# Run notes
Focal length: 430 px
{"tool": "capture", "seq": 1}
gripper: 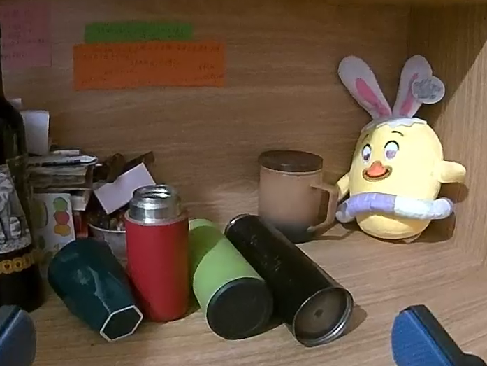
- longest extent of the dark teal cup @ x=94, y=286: 0.11 m
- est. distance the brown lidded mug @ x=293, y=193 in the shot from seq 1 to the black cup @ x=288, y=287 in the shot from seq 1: 0.21 m
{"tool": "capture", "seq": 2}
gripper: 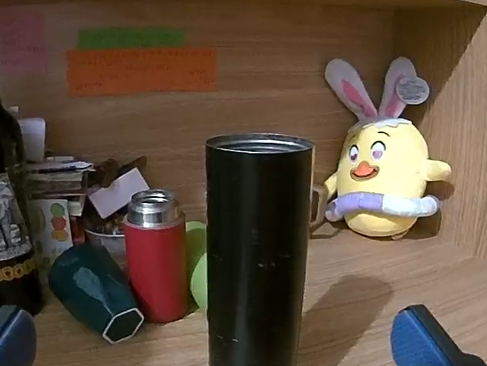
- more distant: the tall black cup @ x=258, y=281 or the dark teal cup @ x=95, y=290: the dark teal cup
